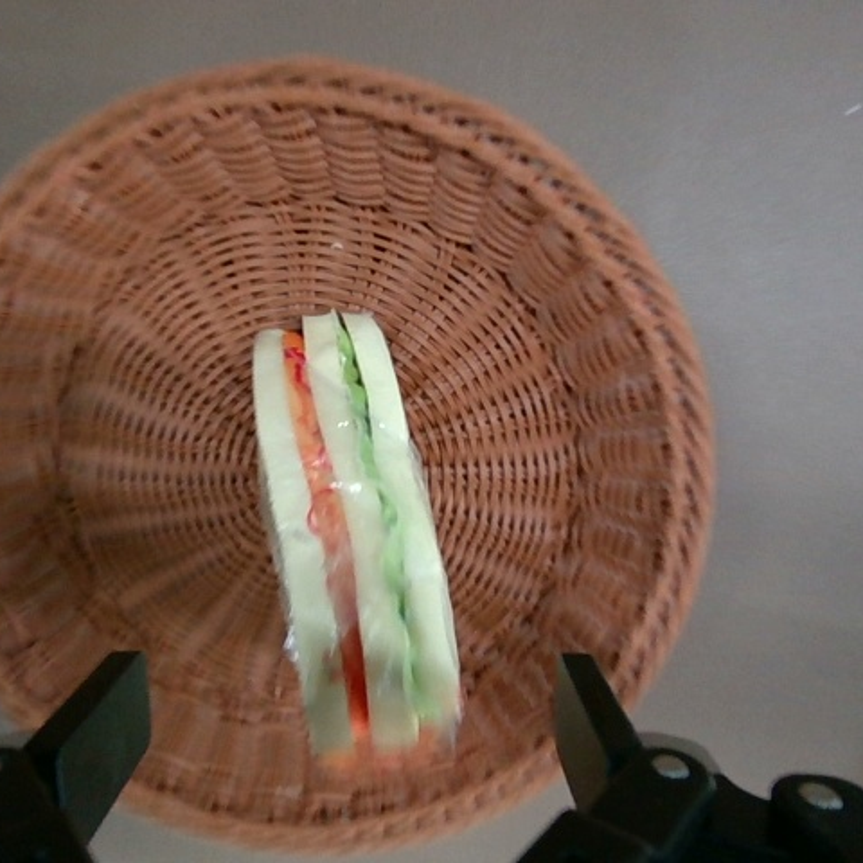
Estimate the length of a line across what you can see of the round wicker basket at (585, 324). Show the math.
Actual size ≈ 28.9 cm
Edge pixels: (19, 721), (592, 187)
Size in the image = √((592 − 19)² + (721 − 187)²) = 783 px
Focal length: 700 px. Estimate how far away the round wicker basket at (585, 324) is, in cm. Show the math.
Depth = focal length × actual size / size in the image = 700 × 28.9 / 783 = 25.8 cm
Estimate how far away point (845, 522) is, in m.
0.30
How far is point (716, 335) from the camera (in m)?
0.29
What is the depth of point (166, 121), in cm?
22.7
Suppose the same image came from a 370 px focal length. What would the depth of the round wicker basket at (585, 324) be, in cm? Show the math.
Depth = focal length × actual size / size in the image = 370 × 28.9 / 783 = 13.7 cm
